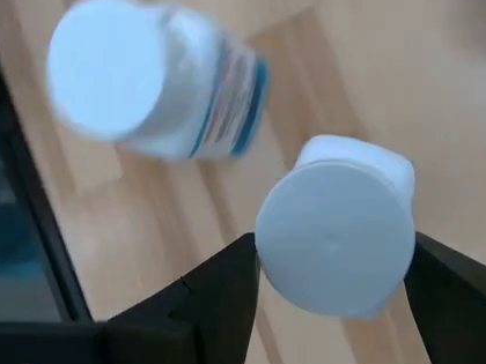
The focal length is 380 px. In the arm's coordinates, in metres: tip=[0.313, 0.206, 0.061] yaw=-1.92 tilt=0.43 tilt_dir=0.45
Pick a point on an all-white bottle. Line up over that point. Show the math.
All-white bottle: at (334, 240)
Where the gripper would land: (335, 249)
Offset right in the picture: about 0.004 m
Offset up in the picture: about 0.007 m
Picture right, in the arm's axes = (cos(yaw), sin(yaw)) = (cos(-1.92), sin(-1.92)) = (-0.342, -0.940)
Picture up, in the arm's axes = (-sin(yaw), cos(yaw)) = (0.940, -0.342)
Move = offset right * picture right + offset up * picture up = 0.004 * (-0.342, -0.940) + 0.007 * (0.940, -0.342) = (0.005, -0.006) m
Goal = tip + move = (0.313, 0.206) + (0.005, -0.006) = (0.318, 0.200) m
Distance to move = sqrt(0.005^2 + (-0.006)^2) = 0.008 m
Lined up to begin with (within 0.02 m)? 0.008 < 0.02, so yes
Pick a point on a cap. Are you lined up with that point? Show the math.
Cap: at (269, 262)
Where the gripper would land: (335, 249)
Offset right in the picture: about -0.013 m
Offset up in the picture: about 0.001 m
Picture right, in the arm's axes = (cos(yaw), sin(yaw)) = (cos(-1.92), sin(-1.92)) = (-0.342, -0.940)
Picture up, in the arm's axes = (-sin(yaw), cos(yaw)) = (0.940, -0.342)
Move = offset right * picture right + offset up * picture up = -0.013 * (-0.342, -0.940) + 0.001 * (0.940, -0.342) = (0.005, 0.012) m
Goal = tip + move = (0.313, 0.206) + (0.005, 0.012) = (0.318, 0.218) m
Distance to move = sqrt(0.005^2 + 0.012^2) = 0.013 m
Lined up (within 0.02 m)? 0.013 < 0.02, so yes
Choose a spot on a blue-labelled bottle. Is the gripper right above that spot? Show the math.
Blue-labelled bottle: at (142, 79)
Where the gripper would land: (335, 249)
Offset right in the picture: about -0.049 m
Offset up in the picture: about 0.048 m
Picture right, in the arm's axes = (cos(yaw), sin(yaw)) = (cos(-1.92), sin(-1.92)) = (-0.342, -0.940)
Picture up, in the arm's axes = (-sin(yaw), cos(yaw)) = (0.940, -0.342)
Move = offset right * picture right + offset up * picture up = -0.049 * (-0.342, -0.940) + 0.048 * (0.940, -0.342) = (0.062, 0.030) m
Goal = tip + move = (0.313, 0.206) + (0.062, 0.030) = (0.375, 0.236) m
Distance to move = sqrt(0.062^2 + 0.030^2) = 0.069 m
Lined up (within 0.02 m)? 0.069 >= 0.02, so no
